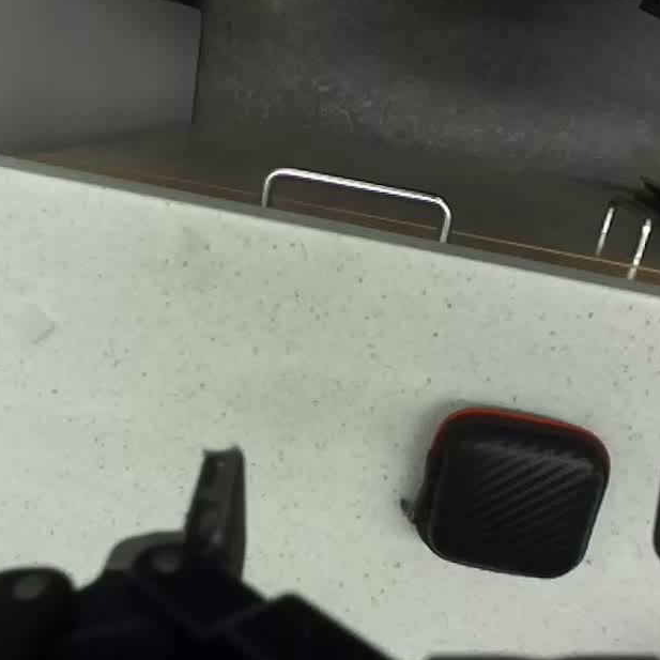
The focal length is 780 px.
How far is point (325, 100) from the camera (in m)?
1.016
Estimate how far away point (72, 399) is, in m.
0.380
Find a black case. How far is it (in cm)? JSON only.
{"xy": [513, 500], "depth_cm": 33.6}
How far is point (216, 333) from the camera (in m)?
0.356
